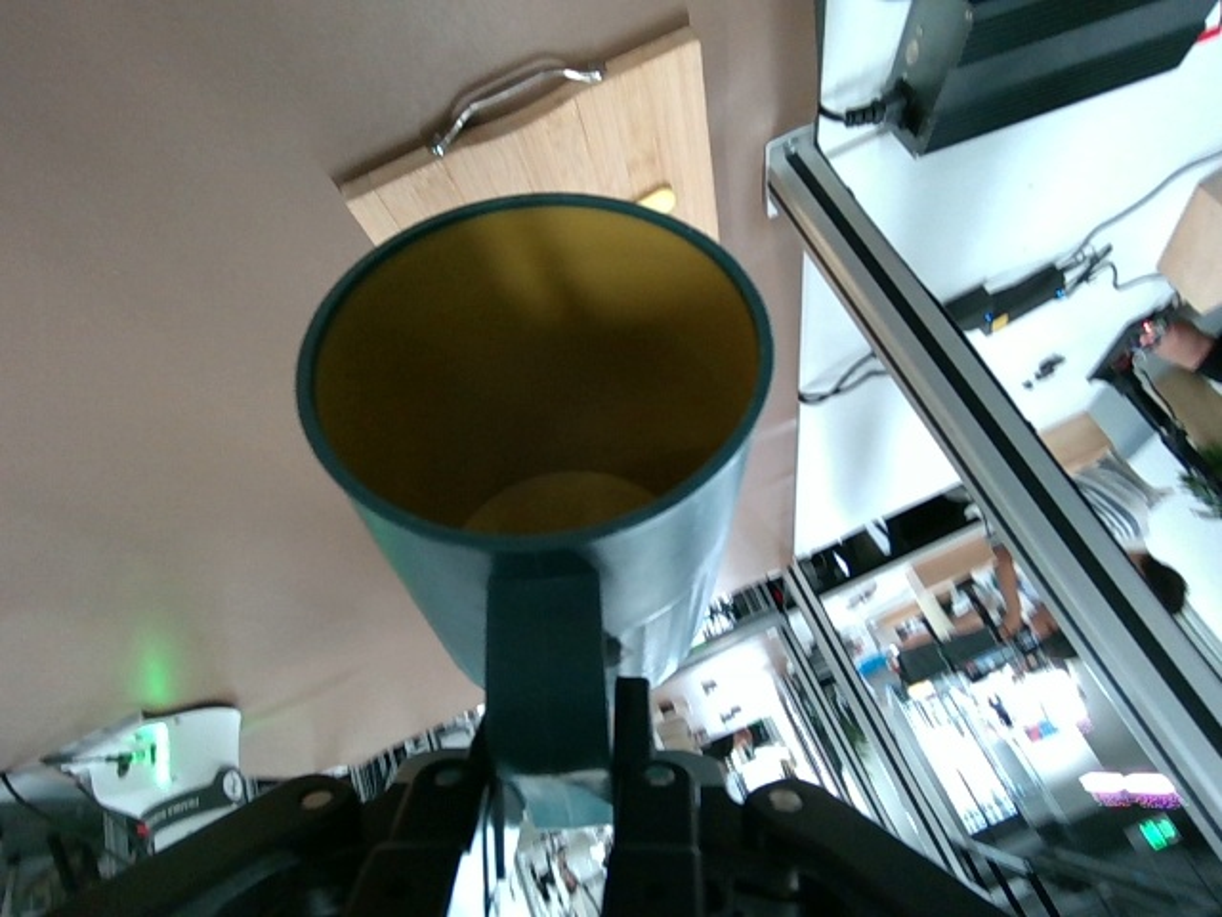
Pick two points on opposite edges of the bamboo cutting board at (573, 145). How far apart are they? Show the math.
Actual size ≈ 21.8 cm
Edges: (384, 165), (707, 132)
Apparent size = √((707 − 384)² + (165 − 132)²) = 325 px
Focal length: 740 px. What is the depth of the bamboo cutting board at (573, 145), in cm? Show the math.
Depth = focal length × actual size ÷ apparent size = 740 × 21.8 ÷ 325 = 49.6 cm
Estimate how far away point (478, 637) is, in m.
0.14
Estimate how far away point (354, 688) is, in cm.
125.3
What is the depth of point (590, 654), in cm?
10.7
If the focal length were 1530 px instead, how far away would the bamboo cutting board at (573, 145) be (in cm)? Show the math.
Depth = focal length × actual size ÷ apparent size = 1530 × 21.8 ÷ 325 = 102.6 cm
